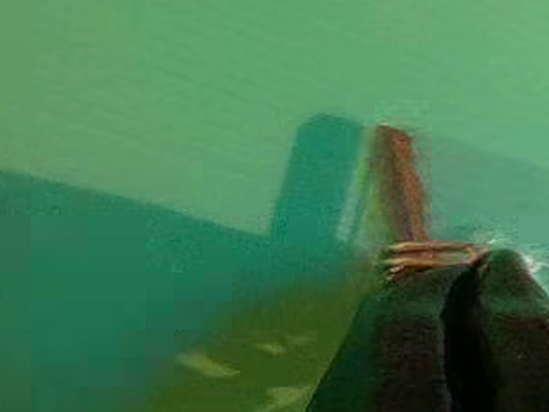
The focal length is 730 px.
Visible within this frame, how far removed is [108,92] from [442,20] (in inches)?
2.18

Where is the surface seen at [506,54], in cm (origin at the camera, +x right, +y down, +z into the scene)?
(4.0, -2.6, 12.2)

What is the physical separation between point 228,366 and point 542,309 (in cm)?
4.7

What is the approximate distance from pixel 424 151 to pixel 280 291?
0.032m

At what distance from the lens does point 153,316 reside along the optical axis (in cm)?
10.5

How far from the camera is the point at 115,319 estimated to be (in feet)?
0.343

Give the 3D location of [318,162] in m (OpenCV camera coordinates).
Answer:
(0.007, -0.007, 0.113)

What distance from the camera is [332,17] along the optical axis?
119mm

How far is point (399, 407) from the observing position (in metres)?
0.064

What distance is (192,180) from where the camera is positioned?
110 millimetres

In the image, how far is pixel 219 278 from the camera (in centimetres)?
10.7

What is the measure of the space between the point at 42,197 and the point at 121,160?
0.039 ft

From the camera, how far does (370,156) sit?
0.374 ft

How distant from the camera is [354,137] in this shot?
4.50 inches

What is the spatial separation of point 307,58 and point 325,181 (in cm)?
2.0

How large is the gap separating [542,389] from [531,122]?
67 mm

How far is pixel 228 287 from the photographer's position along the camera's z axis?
0.352 feet

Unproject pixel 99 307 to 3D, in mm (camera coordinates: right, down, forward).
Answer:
(-24, 14, 105)
